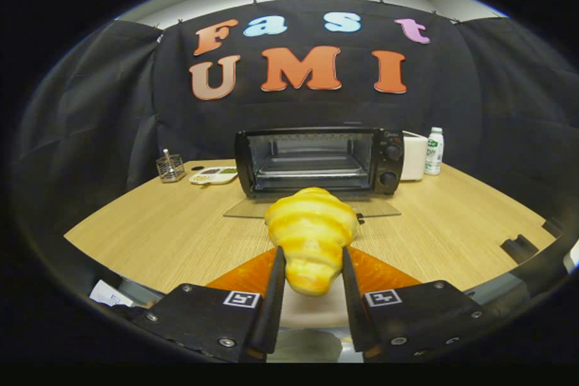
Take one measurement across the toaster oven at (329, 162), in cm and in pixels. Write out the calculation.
Actual size ≈ 35.4 cm
Edges: (235, 164), (403, 162)
Size in the image = √((403 − 235)² + (164 − 162)²) = 168 px
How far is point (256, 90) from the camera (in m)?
0.908
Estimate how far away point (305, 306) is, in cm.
18.9
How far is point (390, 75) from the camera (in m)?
0.841
